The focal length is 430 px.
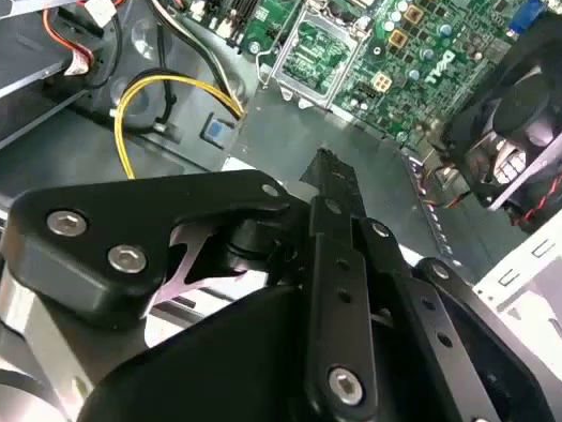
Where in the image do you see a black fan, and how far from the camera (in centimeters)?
(534, 112), 20.3 centimeters

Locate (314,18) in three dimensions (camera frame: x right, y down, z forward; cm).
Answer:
(2.3, -13.0, 28.4)

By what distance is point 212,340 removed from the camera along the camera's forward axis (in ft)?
0.234

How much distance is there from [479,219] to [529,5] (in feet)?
0.495

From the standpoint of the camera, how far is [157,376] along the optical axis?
0.202 feet

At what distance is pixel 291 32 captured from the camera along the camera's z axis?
0.925 ft

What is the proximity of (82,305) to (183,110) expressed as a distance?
11.51 inches

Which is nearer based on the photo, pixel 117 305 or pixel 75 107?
pixel 117 305

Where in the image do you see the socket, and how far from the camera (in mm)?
[315, 54], 305 mm

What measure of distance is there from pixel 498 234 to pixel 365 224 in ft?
0.452

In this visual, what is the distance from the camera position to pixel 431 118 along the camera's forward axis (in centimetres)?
32.4

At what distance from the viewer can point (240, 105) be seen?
319 millimetres

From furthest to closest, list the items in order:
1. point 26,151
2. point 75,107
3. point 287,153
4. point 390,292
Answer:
point 75,107
point 26,151
point 287,153
point 390,292

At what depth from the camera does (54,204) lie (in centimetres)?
8.0

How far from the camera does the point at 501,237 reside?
222 millimetres

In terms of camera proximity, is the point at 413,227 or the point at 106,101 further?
the point at 106,101

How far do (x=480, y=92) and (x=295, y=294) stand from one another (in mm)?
229

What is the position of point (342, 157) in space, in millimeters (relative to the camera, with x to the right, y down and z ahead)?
(39, -34, 270)

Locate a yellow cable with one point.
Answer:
[120, 123]

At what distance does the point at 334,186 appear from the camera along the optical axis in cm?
14.2
